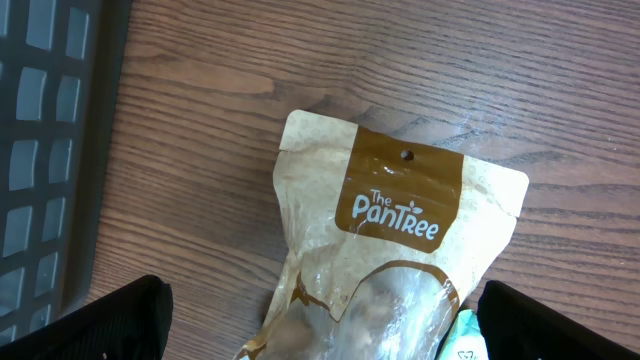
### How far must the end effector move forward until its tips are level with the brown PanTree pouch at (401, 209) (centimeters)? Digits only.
8.6

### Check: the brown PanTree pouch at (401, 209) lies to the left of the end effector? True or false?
false

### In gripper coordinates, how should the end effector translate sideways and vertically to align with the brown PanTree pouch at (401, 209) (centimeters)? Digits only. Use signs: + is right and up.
4.5, -2.2

